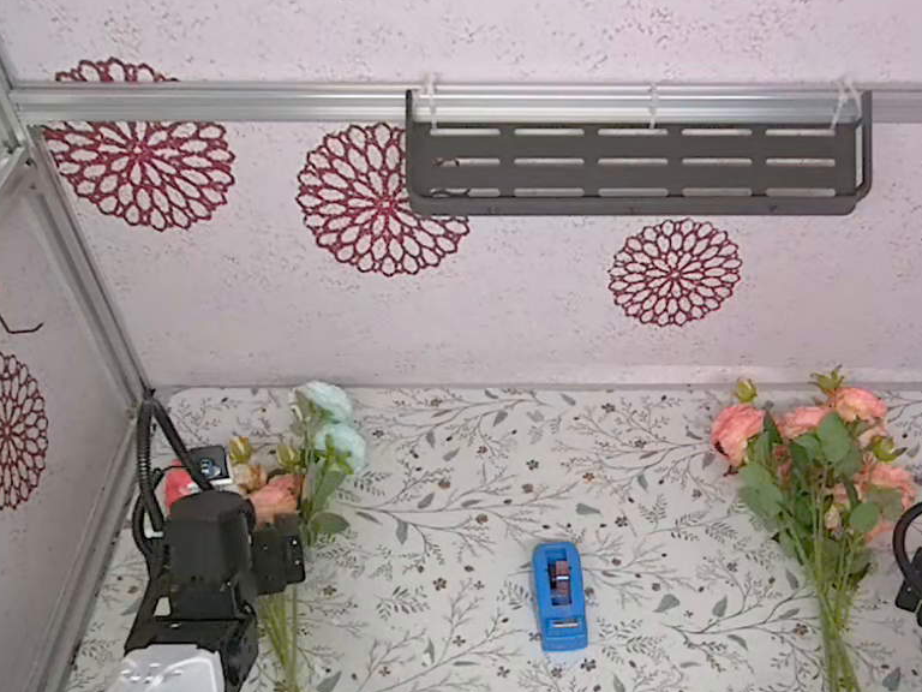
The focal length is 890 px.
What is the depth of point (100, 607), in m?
1.03
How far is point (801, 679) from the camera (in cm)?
96.7
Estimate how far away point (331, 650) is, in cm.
98.6
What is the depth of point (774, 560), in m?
1.06
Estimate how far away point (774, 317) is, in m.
1.20
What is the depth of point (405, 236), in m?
1.10
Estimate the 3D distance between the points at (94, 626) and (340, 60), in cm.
67.2
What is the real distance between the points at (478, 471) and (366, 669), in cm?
30.4
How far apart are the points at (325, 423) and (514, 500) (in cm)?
25.3
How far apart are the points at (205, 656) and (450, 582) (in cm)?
43.8
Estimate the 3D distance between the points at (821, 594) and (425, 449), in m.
0.52
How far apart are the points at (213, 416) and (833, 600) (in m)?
0.82
